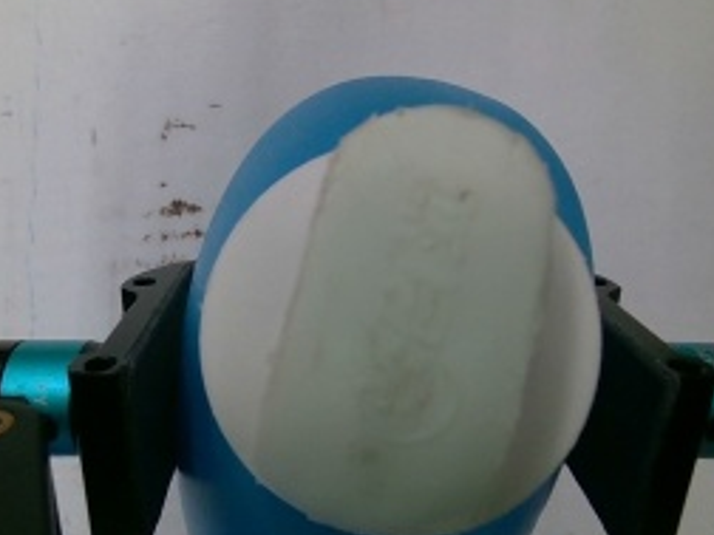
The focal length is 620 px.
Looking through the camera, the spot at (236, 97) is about 24.4 cm away.
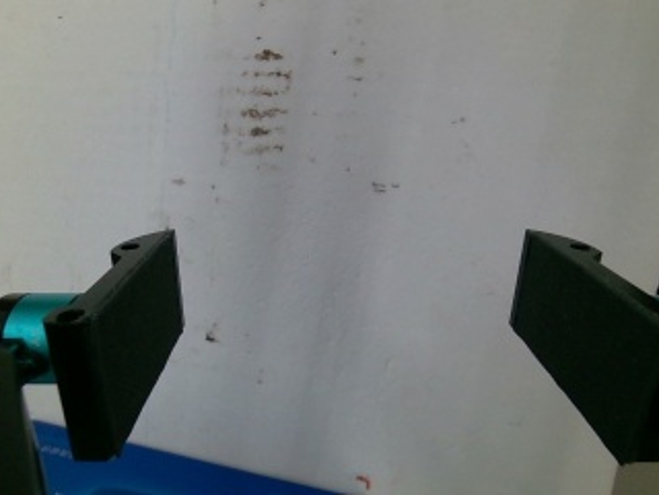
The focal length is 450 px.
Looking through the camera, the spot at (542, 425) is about 27.5 cm away.
